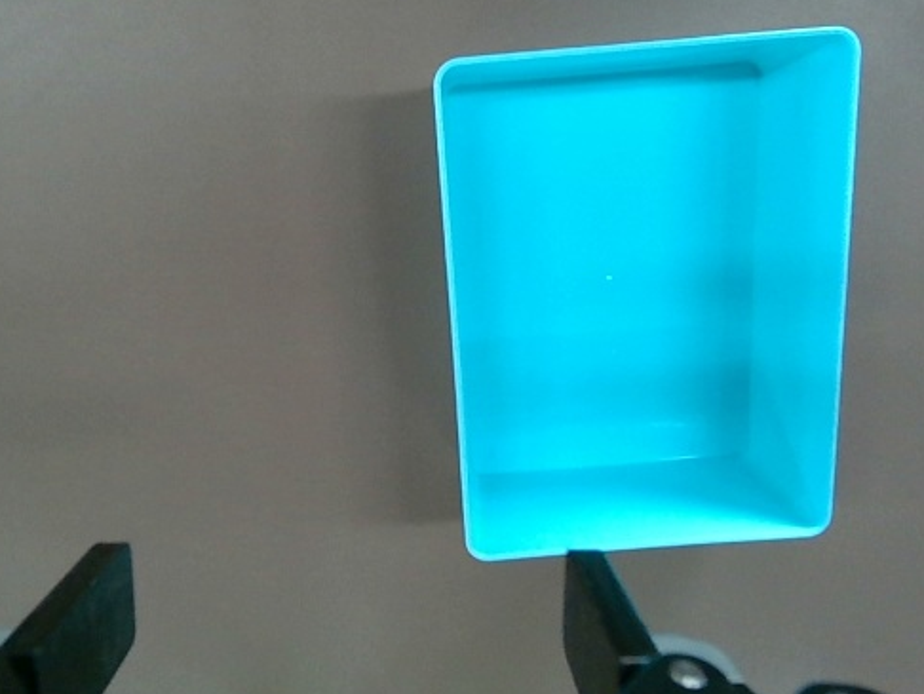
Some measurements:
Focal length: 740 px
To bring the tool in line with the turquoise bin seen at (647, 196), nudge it right.
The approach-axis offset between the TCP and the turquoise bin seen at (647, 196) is 38.0 centimeters.
